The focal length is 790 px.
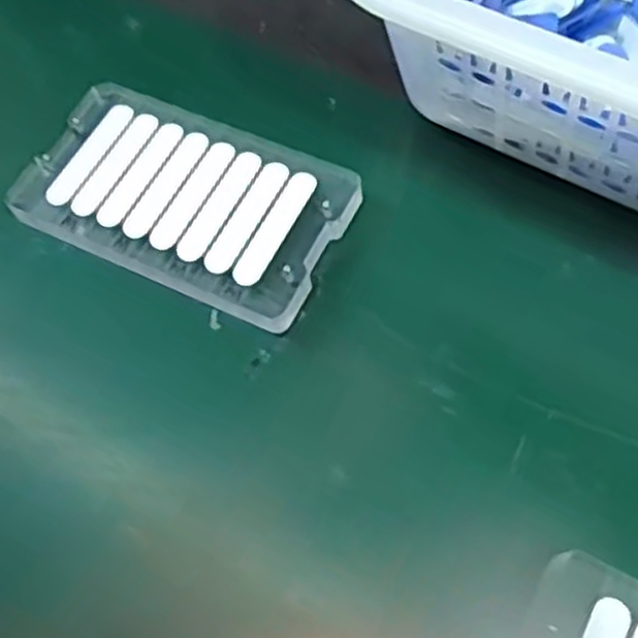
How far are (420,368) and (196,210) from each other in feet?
0.34

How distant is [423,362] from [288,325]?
0.164 ft

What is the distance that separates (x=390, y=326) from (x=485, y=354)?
35 millimetres

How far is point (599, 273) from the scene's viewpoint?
0.29 meters

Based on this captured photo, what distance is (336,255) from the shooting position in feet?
0.99

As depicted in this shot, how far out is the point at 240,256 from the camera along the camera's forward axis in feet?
0.94

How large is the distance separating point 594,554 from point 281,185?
0.17 metres

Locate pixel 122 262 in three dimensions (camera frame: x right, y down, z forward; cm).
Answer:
(-7.3, -2.1, 29.8)

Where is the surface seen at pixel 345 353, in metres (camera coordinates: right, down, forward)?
(0.009, 0.012, 0.275)

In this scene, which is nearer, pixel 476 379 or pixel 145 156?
pixel 476 379

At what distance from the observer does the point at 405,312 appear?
28.8 centimetres

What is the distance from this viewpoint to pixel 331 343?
10.93 inches

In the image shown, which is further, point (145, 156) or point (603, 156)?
point (145, 156)

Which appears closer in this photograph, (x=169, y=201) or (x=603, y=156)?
(x=603, y=156)

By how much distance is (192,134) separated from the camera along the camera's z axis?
1.034ft

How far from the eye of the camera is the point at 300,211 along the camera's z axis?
0.974ft

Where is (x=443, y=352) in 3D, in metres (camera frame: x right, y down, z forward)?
(0.044, 0.012, 0.277)

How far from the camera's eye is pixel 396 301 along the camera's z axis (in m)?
0.29

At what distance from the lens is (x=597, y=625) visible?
21.9cm

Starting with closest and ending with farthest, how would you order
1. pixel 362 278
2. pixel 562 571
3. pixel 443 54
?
pixel 562 571 → pixel 443 54 → pixel 362 278

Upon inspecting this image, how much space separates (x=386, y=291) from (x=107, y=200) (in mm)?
112

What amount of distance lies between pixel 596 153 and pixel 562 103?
24 mm

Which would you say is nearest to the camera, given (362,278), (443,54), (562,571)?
(562,571)
